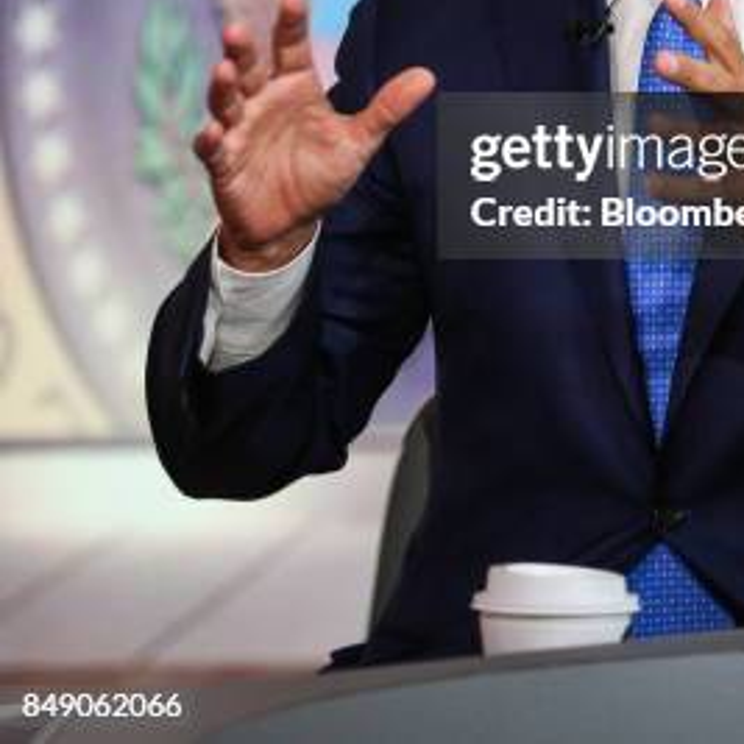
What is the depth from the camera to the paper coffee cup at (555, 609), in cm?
568.6
